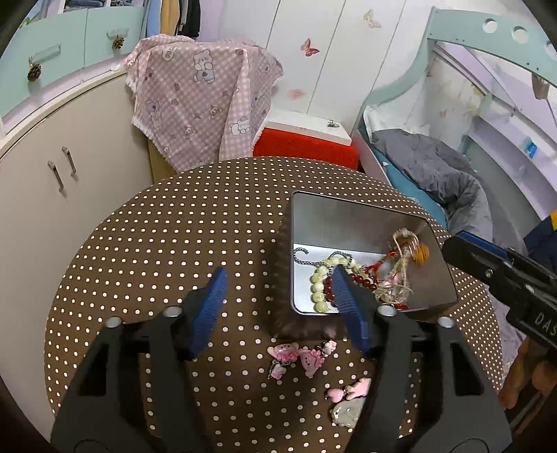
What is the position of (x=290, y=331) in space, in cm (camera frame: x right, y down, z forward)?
(0.7, 7.7, 12.7)

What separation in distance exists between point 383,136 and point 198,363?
1.395 metres

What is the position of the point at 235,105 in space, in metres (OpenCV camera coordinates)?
(-0.154, -0.386, 0.683)

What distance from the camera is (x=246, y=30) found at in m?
0.991

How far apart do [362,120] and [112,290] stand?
5.305 ft

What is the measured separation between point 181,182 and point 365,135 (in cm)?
139.1

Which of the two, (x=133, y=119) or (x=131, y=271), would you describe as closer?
(x=131, y=271)

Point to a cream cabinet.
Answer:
(52, 209)

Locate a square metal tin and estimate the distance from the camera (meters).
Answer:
[348,220], 0.184 meters

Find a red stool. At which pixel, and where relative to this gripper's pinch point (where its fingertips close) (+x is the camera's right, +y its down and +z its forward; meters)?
[306, 146], offset (0.165, -0.444, 1.116)

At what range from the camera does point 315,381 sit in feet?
0.406

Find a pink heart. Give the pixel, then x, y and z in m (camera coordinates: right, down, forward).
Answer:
(335,395), at (0.041, 0.130, 0.111)

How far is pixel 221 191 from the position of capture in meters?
0.241

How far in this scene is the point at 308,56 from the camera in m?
1.134

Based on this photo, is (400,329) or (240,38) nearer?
(400,329)

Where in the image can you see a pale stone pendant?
(348, 411)

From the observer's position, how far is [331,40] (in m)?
1.035

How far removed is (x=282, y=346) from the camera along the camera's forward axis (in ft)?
0.447

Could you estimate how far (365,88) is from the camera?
126.2 cm

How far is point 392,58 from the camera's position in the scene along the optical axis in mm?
1052

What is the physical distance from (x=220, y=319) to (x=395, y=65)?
171.8cm

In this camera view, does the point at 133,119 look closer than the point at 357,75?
Yes

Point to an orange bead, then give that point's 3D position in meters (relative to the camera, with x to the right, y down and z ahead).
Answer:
(420, 253), at (0.139, 0.038, 0.179)
